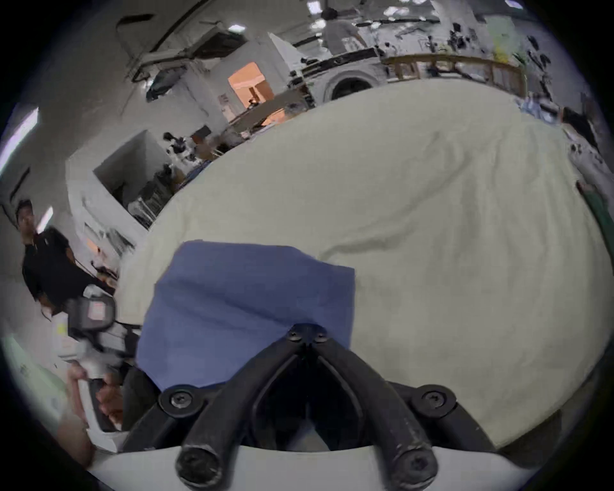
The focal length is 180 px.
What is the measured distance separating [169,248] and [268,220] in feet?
1.142

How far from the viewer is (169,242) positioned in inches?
16.52

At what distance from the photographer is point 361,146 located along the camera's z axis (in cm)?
25.9

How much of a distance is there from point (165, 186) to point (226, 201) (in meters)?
5.059

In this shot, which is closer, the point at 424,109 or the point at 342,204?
the point at 342,204

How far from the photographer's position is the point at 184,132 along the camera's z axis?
383.7 centimetres

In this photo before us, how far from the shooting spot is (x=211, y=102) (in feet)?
13.141

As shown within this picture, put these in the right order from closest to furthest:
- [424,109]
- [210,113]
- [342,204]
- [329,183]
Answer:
[342,204], [329,183], [424,109], [210,113]

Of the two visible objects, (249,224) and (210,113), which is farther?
(210,113)

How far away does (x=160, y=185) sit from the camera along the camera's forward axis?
363.7 centimetres

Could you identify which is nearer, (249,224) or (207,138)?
(249,224)

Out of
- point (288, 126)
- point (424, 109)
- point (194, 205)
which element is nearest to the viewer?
point (424, 109)

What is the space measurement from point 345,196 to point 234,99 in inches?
274.85

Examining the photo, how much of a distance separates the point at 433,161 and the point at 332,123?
0.346 m

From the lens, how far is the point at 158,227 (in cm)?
67.7

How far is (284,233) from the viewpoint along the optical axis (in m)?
0.203

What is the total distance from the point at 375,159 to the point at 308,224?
5.22 inches

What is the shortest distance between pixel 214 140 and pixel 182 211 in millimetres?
4942

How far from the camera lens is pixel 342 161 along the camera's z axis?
24.9cm

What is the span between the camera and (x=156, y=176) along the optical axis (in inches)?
135.69

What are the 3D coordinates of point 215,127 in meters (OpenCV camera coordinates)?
(-3.014, -3.900, 4.656)

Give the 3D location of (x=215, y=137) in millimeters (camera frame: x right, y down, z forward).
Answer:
(-2589, -3053, 4128)

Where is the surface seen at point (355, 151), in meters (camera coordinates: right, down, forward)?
(0.075, -0.146, 0.254)
